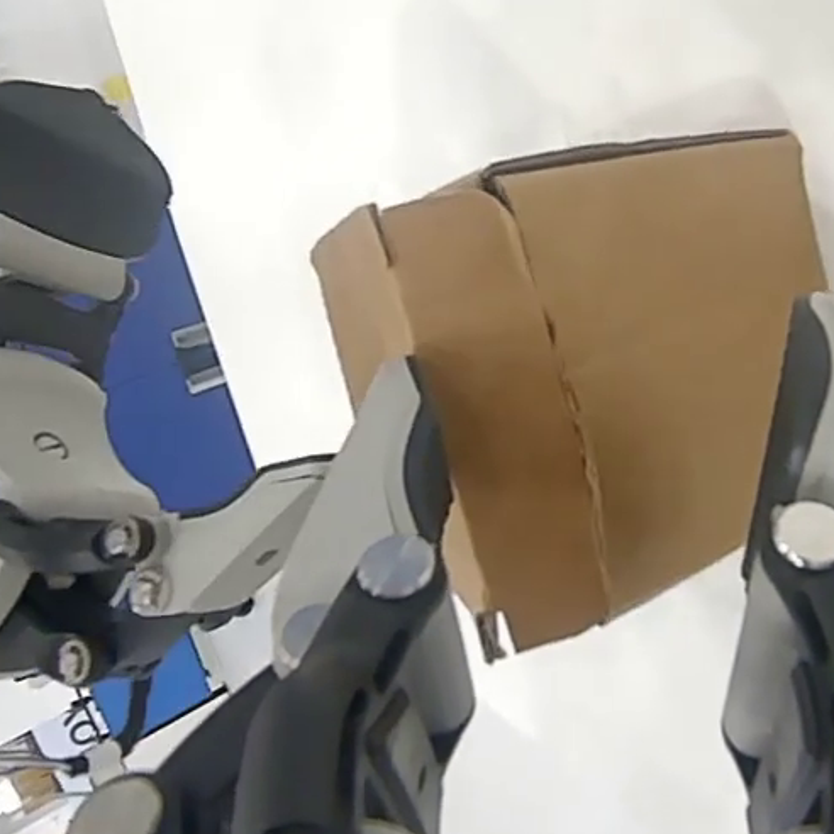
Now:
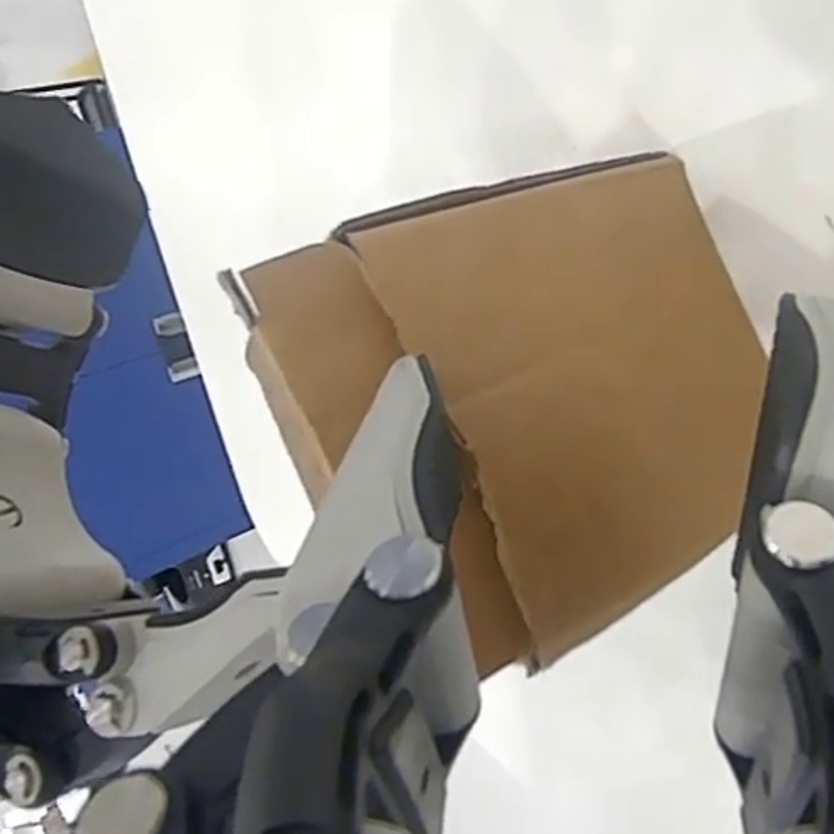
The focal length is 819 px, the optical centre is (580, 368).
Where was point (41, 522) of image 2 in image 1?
[85, 456]
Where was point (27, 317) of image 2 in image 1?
[69, 282]
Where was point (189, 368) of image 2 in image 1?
[211, 377]
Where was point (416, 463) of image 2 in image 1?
moved
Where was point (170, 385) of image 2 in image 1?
[189, 396]
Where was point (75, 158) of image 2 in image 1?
[111, 143]
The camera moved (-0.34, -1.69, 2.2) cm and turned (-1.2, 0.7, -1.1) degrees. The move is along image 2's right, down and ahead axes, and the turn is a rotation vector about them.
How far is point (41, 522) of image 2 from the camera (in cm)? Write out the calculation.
Same point in image 1: (85, 456)
Lens distortion: too large to triangulate
Estimated depth ≈ 17.0 cm
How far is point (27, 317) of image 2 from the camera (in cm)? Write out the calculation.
Same point in image 1: (69, 282)
Lens distortion: too large to triangulate
Estimated depth ≈ 18.4 cm
